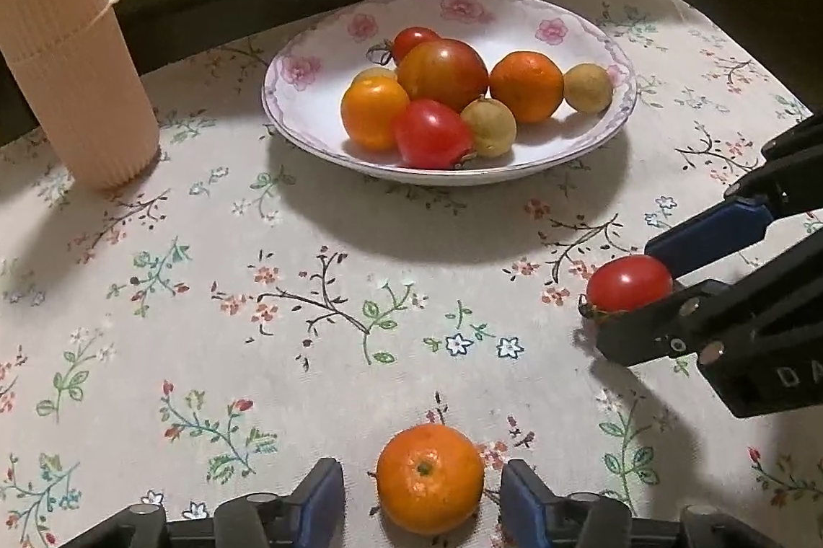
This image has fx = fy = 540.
### The small orange — how wide is it in reality in centimeters?
3.0

### What depth does the camera see the white plate at in centimeters?
24.7

### Which one is farther, camera-wise: the small orange or the desk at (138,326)?
desk

